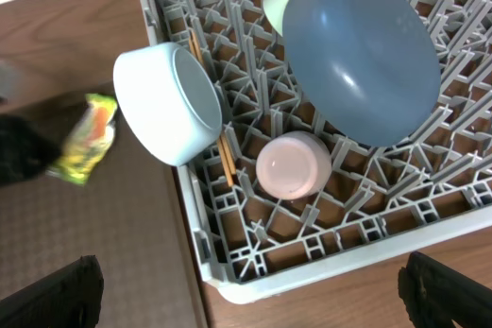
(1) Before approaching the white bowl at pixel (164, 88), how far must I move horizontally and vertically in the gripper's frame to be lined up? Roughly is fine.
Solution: 3 in left, 1 in up
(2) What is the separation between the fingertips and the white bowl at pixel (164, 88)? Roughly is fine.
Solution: about 8 in
